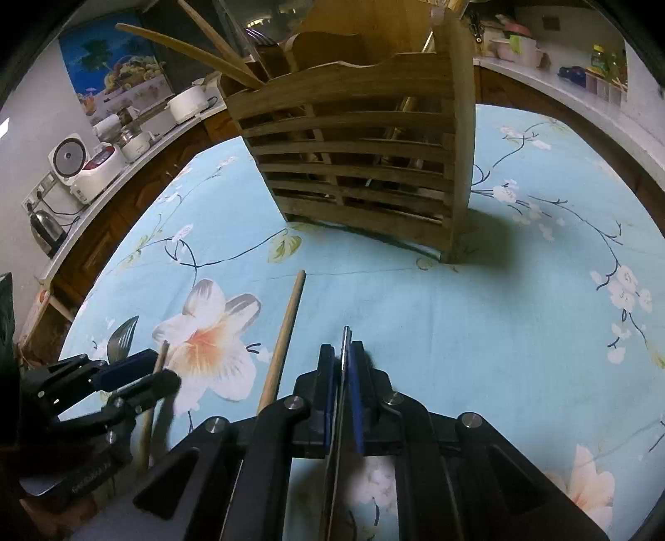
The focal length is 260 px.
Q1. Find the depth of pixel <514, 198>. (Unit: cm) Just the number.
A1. 16.4

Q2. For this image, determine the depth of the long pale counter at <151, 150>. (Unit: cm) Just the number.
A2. 86.4

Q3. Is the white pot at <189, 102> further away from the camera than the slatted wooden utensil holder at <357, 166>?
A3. Yes.

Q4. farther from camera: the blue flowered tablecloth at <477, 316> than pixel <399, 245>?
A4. No.

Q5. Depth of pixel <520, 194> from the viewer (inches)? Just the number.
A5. 6.5

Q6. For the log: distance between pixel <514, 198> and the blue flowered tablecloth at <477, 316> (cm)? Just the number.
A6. 11.9

